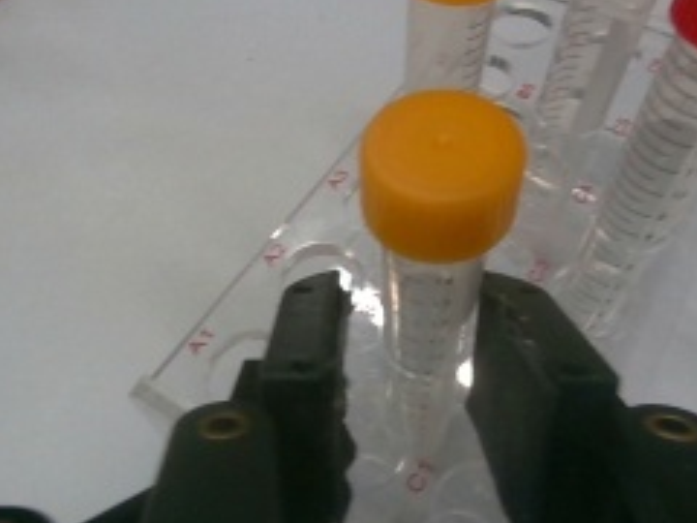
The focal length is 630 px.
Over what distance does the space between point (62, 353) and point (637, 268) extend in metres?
0.166

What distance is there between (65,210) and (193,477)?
0.194 m

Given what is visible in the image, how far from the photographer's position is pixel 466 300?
83 mm

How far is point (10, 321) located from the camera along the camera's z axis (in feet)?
0.670

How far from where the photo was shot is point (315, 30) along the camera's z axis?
0.934 feet

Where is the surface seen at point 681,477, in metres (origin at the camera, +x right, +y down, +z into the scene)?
(0.033, 0.021, 0.060)

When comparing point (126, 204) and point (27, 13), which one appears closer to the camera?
point (126, 204)

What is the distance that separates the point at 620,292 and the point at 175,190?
0.162 meters

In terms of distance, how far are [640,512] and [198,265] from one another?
176mm

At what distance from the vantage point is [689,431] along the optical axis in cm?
6.8

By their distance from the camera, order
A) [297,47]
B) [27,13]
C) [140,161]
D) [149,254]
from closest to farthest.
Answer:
[149,254]
[140,161]
[297,47]
[27,13]

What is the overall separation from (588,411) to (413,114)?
3.9 centimetres

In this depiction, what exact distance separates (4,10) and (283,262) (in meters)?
0.253

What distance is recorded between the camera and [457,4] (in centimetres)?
11.1

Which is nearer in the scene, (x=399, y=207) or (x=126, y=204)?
(x=399, y=207)

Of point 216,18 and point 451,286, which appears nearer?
point 451,286

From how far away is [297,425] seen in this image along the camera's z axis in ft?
0.239

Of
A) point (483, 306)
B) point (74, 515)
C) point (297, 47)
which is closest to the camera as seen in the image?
point (483, 306)

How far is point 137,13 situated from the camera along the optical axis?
29.6 cm

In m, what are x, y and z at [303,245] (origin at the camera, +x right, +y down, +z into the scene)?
(-0.009, -0.003, 0.134)

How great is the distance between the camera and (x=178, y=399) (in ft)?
0.374

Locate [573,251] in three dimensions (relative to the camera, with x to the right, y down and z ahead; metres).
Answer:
(0.047, -0.002, 0.133)

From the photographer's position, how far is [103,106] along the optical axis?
261 mm
